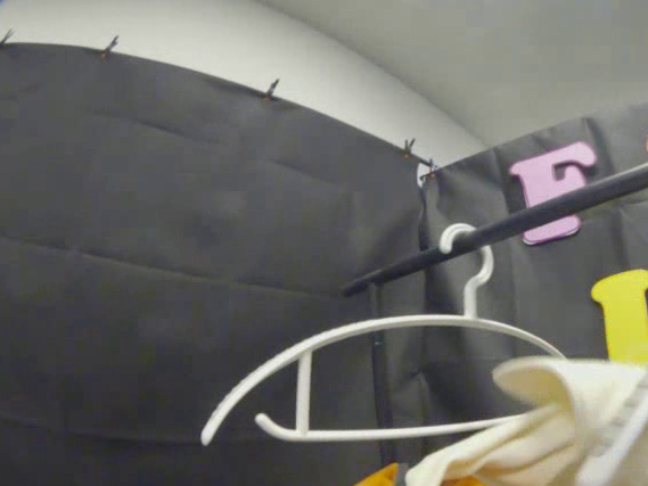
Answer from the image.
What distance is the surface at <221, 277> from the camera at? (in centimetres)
approximately 78 centimetres

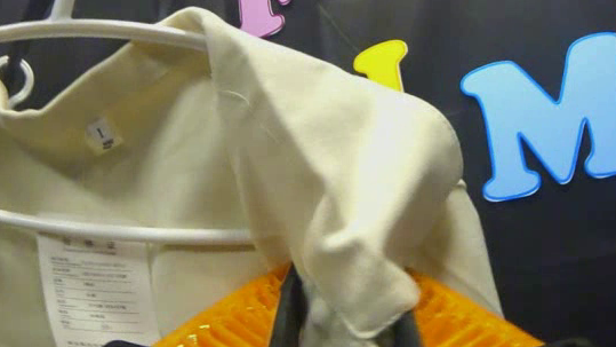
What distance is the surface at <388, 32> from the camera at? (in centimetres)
approximately 72 centimetres

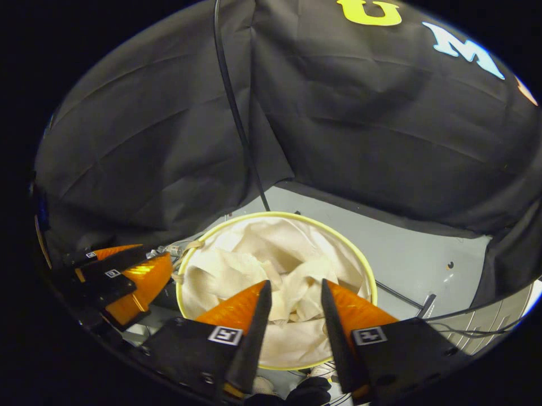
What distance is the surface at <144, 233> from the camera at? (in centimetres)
approximately 79 centimetres

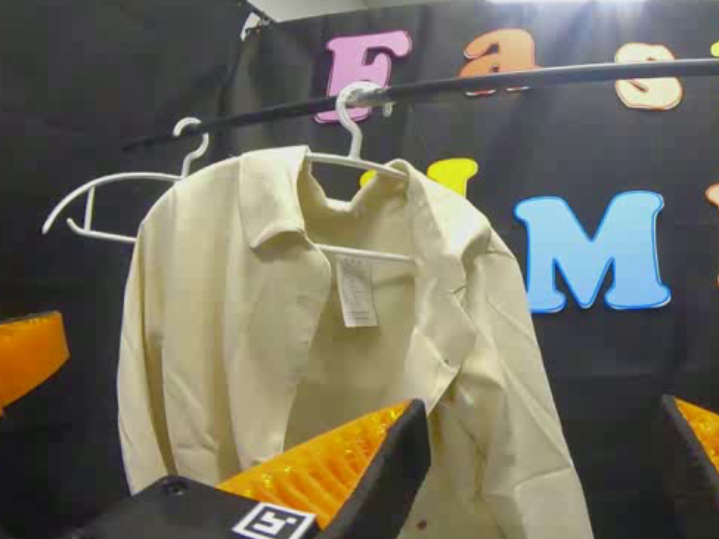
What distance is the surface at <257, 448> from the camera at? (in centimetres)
approximately 41 centimetres

